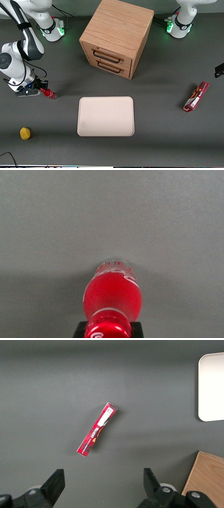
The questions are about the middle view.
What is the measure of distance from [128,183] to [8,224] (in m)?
0.17

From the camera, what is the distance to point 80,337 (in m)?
0.13

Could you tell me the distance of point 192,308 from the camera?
31.4cm

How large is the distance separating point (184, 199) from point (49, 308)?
0.766 feet

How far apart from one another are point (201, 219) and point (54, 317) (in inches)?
9.40

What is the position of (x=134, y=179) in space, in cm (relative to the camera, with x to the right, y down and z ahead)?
(2.9, -9.6, 29.6)

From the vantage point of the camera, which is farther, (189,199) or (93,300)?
(189,199)

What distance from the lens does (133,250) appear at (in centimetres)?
30.6

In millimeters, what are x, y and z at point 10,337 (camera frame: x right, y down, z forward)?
(-141, 116, 325)

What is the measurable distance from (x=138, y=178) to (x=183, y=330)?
21.6 centimetres

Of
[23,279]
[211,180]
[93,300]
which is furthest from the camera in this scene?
[23,279]

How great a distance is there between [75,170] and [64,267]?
0.413ft

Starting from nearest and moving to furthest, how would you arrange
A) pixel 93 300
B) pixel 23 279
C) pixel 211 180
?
pixel 93 300 → pixel 211 180 → pixel 23 279

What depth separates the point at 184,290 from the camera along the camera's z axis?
0.31 meters

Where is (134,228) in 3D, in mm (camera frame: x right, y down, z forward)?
(30, -33, 303)

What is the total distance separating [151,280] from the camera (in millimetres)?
311

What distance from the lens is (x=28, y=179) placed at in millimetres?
299

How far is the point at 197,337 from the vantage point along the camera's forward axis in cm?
31.9

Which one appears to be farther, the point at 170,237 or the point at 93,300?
the point at 170,237

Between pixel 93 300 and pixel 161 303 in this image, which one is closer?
pixel 93 300

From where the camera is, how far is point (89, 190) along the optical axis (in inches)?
11.76

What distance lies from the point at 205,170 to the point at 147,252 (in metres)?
0.13

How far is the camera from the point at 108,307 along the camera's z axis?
0.15m
